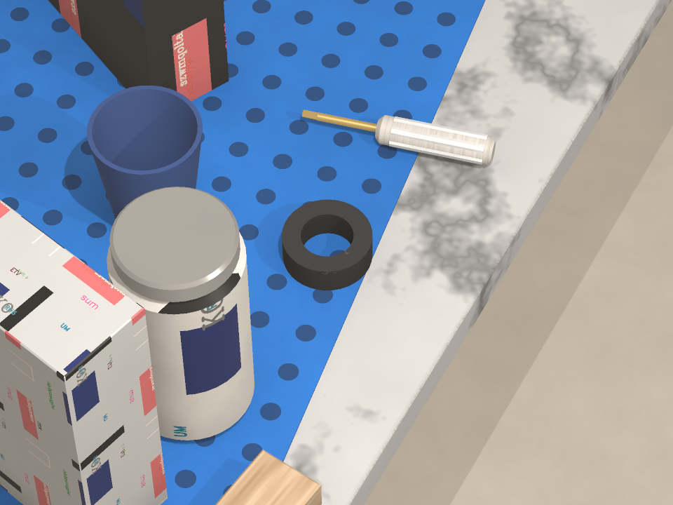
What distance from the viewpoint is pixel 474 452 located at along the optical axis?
7.204ft

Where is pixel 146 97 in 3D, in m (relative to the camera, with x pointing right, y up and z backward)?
(-0.114, 0.093, -1.503)

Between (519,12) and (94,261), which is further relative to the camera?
(519,12)

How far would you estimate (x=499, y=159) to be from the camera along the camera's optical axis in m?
1.569

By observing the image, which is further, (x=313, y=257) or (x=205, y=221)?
(x=313, y=257)

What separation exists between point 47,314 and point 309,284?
271mm

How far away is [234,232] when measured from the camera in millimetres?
1345

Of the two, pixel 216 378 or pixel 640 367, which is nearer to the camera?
pixel 216 378

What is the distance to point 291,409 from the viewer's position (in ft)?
4.780

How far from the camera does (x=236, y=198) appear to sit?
1551 mm

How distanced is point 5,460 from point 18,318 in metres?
0.150

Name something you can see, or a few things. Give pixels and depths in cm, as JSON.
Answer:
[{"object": "screwdriver", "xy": [421, 137], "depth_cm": 155.6}, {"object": "jar", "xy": [188, 306], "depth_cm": 133.8}]

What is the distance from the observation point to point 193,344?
136.2 centimetres

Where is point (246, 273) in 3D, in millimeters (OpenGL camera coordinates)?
(-49, -11, -1366)

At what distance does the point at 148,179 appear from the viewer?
4.806ft

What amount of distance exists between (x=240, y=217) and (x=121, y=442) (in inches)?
9.71

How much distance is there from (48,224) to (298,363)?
187 mm

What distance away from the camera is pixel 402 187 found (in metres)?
1.555
